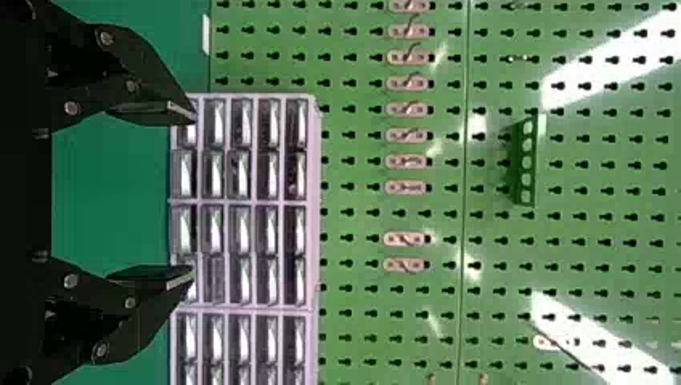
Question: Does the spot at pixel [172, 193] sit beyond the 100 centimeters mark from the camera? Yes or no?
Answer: no

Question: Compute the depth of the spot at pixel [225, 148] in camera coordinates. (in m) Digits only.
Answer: 0.579

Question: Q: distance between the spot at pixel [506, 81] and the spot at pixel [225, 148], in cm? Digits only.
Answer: 58.8

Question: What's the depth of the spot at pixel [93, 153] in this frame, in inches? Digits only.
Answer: 17.0

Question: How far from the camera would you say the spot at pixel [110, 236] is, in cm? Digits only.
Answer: 45.5

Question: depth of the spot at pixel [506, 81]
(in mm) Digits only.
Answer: 731

